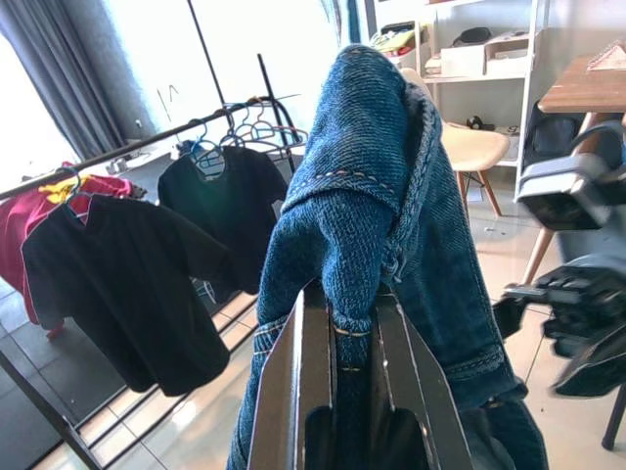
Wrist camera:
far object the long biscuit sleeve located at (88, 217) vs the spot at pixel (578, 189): not in the image
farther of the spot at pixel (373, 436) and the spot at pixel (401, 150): the spot at pixel (401, 150)
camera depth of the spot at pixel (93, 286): 86.4 centimeters
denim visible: Y
